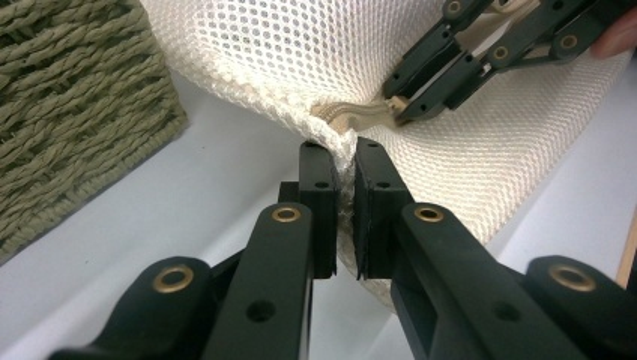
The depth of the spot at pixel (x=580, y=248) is 0.148 m.
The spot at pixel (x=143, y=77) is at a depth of 0.126 m.
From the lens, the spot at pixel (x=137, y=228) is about 0.136 m away.
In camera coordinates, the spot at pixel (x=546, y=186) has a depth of 0.167 m.
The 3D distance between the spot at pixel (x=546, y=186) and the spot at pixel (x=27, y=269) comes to 0.235 m.
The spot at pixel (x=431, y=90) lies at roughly 0.140 m from the camera.
